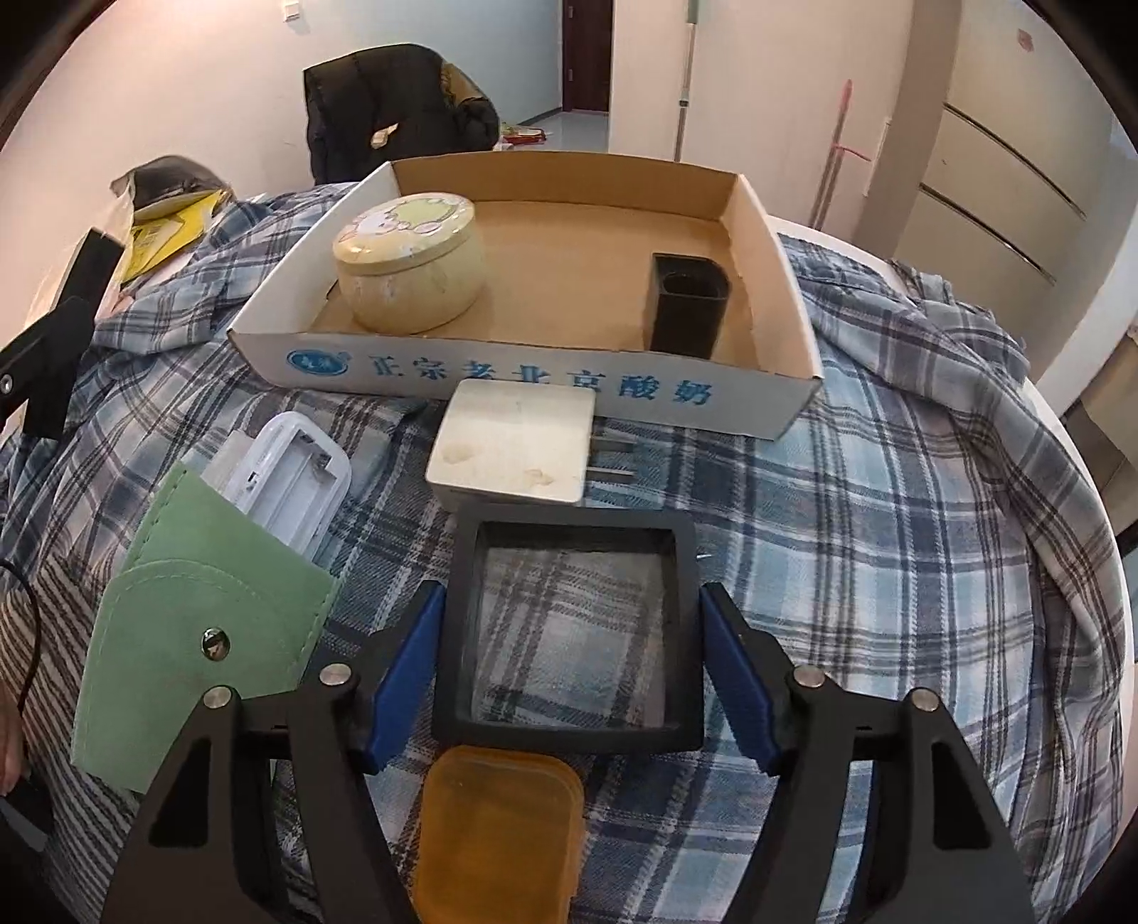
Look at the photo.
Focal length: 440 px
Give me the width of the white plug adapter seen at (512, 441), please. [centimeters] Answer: That'd be about 4.9 cm.
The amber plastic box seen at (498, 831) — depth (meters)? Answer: 0.089 m, roughly.
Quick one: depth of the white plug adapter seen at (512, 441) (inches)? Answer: That's 5.3 in.
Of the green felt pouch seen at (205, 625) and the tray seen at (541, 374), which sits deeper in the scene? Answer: The tray is more distant.
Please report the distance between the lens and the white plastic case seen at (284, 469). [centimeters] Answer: The camera is 12.3 cm from the white plastic case seen at (284, 469).
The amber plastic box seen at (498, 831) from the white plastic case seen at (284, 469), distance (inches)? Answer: Looks like 5.1 in.
